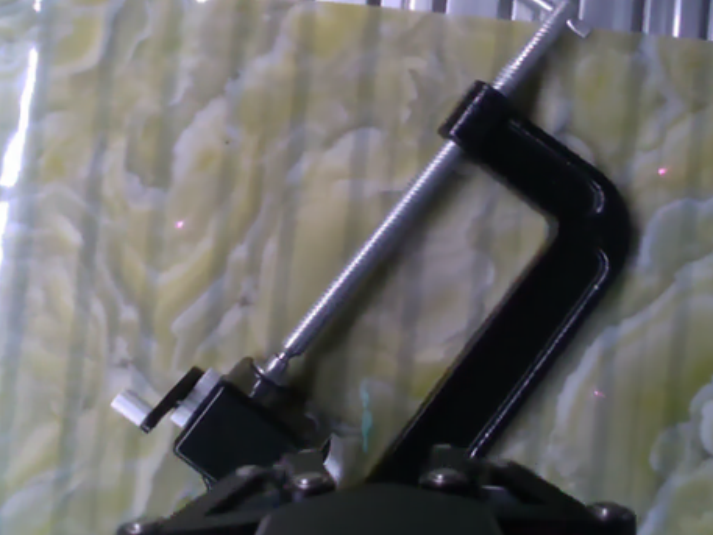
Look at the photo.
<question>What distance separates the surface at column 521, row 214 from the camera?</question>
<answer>About 0.415 metres from the camera.</answer>
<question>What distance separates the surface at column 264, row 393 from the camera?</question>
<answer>About 0.394 metres from the camera.</answer>
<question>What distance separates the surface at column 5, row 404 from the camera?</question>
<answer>About 0.438 metres from the camera.</answer>
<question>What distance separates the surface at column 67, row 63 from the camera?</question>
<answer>About 0.436 metres from the camera.</answer>
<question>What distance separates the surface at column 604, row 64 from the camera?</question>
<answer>About 0.411 metres from the camera.</answer>
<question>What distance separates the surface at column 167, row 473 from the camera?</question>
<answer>About 0.430 metres from the camera.</answer>
